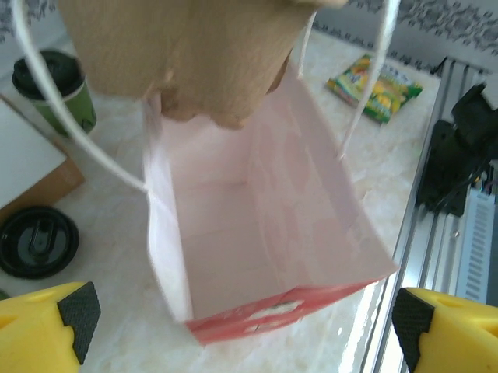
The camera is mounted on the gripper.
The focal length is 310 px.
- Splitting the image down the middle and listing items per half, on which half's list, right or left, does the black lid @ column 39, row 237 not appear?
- right
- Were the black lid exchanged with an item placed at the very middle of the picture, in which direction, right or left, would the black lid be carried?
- right
